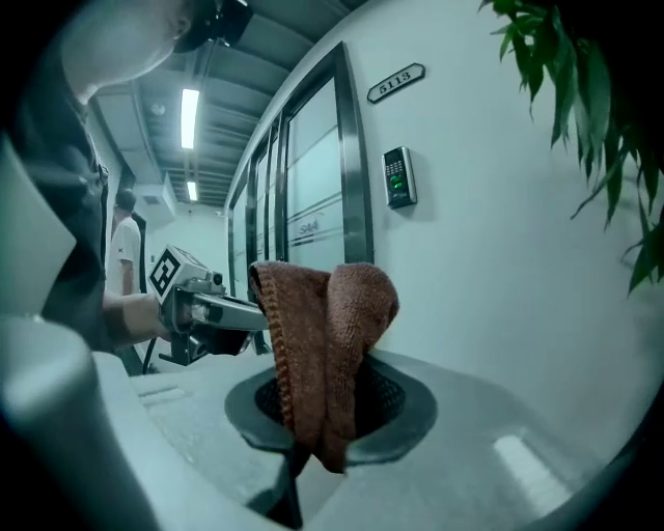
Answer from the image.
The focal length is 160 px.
[request] I'd like the distance from the camera to the brown cloth near 324,311. Tell me briefly.
[reply] About 0.080 meters from the camera.
[request] Give the depth of the spot at 232,138 relative to the camera. Answer in a sentence.
[reply] The spot at 232,138 sits about 2.162 meters away.
[request] Say the depth of the spot at 440,173. Tell me briefly.
[reply] Somewhere near 0.357 meters.
[request] For this photo, is the spot at 369,243 or the spot at 343,379 closer to the camera? Answer in a sentence.
[reply] The spot at 343,379 is the nearer one.
